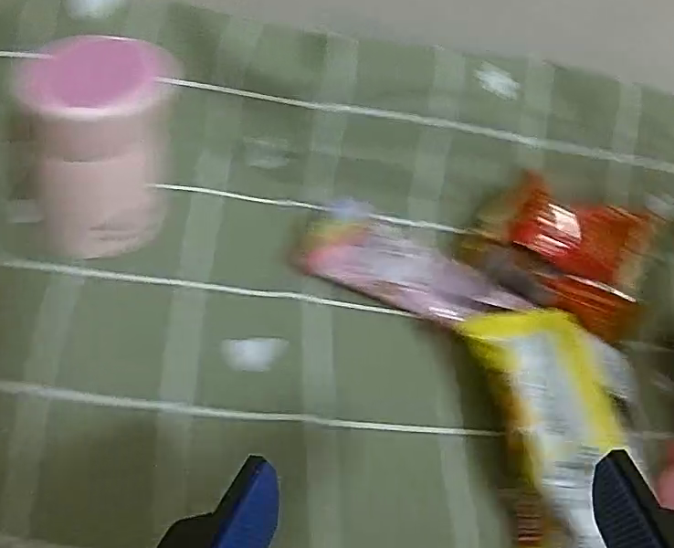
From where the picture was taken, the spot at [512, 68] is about 24.1 cm away.
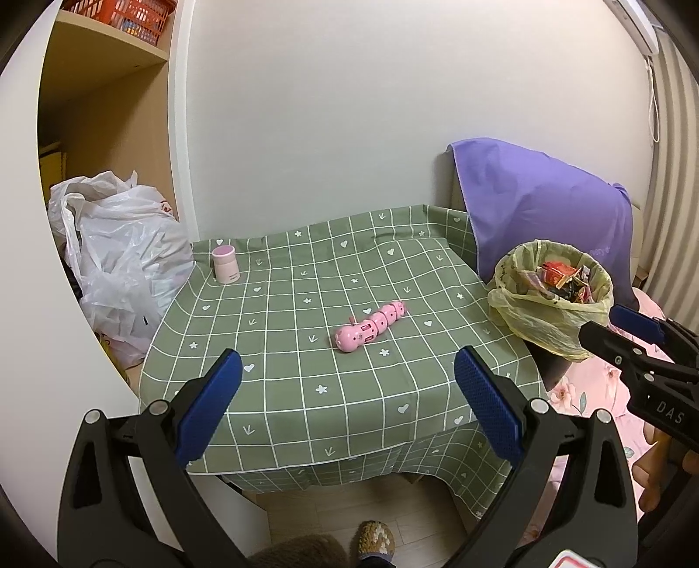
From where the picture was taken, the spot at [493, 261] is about 54.3 cm away.
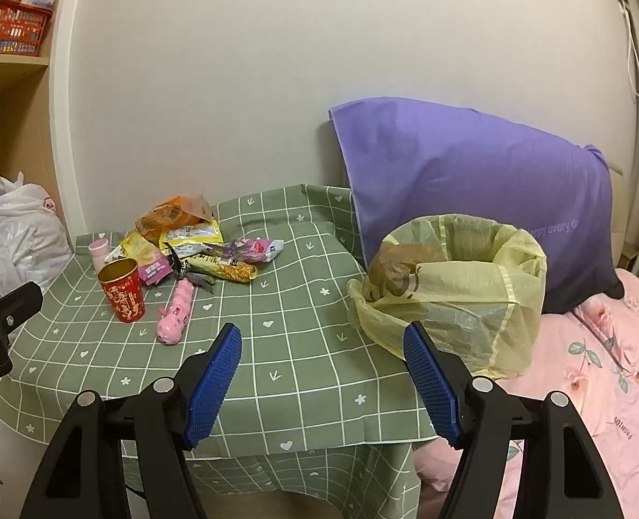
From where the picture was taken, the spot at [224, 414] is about 27.5 cm away.
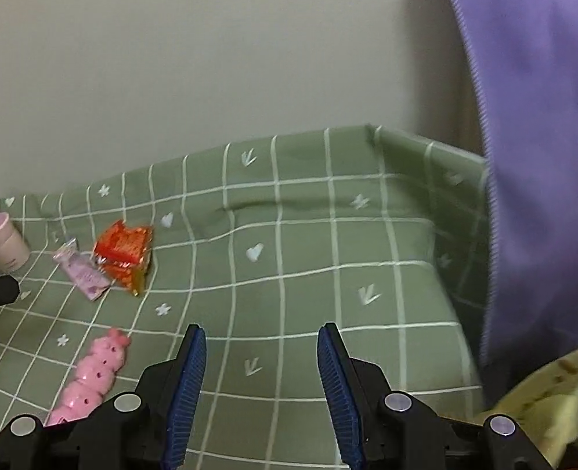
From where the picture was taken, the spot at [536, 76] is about 19.3 cm away.
